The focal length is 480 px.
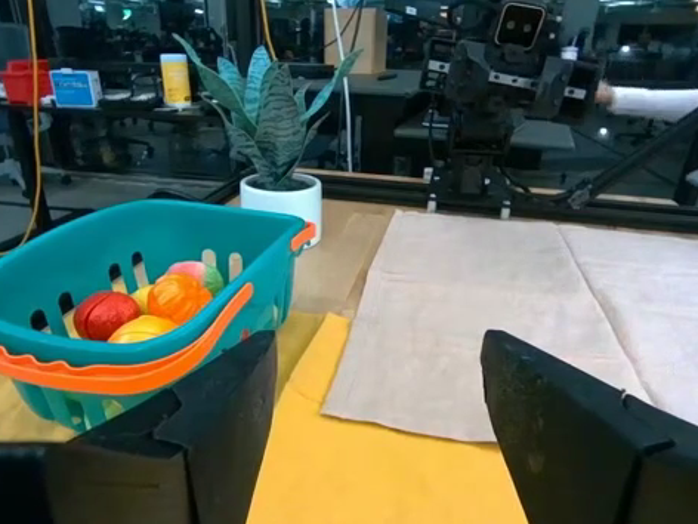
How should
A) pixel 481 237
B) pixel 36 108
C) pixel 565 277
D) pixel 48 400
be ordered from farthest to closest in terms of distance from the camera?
pixel 36 108, pixel 481 237, pixel 565 277, pixel 48 400

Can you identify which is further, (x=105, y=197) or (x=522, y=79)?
(x=105, y=197)

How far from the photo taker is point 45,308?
0.322m

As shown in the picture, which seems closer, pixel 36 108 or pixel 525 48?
pixel 525 48

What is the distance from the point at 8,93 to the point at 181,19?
1437mm

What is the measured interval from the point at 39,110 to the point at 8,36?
177.1 centimetres

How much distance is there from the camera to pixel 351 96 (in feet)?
3.318

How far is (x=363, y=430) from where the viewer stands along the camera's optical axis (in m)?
0.307

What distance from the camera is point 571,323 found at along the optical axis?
440 millimetres

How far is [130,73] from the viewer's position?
88.05 inches

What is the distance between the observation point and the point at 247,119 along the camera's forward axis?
515 mm

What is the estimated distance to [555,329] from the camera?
431 mm

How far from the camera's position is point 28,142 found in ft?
8.252

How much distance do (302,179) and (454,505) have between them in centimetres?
42.3

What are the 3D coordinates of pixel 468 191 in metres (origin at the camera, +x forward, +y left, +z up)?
(0.717, -0.176, 0.104)

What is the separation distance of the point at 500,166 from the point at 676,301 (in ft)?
0.995

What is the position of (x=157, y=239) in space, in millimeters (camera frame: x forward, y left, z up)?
(424, 172, 20)
